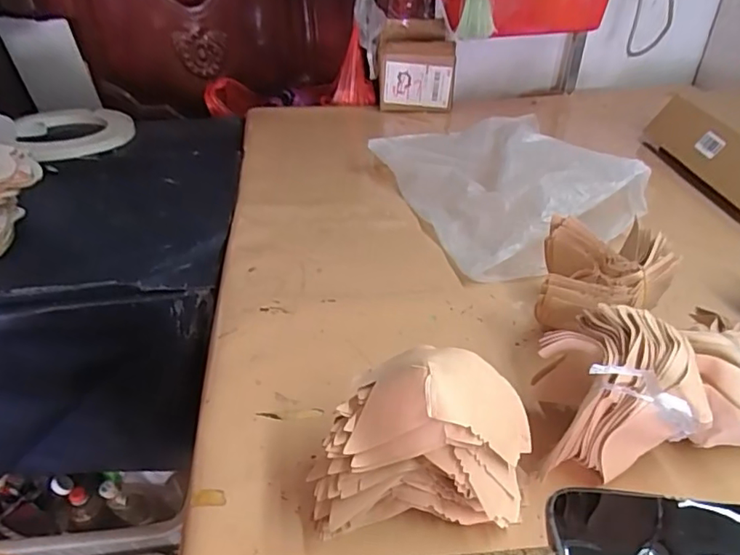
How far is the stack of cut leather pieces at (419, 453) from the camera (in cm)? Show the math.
Edges: (322, 445), (531, 443)
Physical size ≈ 15.3 cm
Size in pixels = √((531 − 322)² + (445 − 443)²) = 209 px
Focal length ≈ 540 px
Depth = focal length × physical size / size in pixels = 540 × 15.3 / 209 = 39.5 cm
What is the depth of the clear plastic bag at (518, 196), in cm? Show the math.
Edges: (413, 212), (650, 170)
Physical size ≈ 34.2 cm
Size in pixels = √((650 − 413)² + (212 − 170)²) = 241 px
Depth = focal length × physical size / size in pixels = 540 × 34.2 / 241 = 76.6 cm
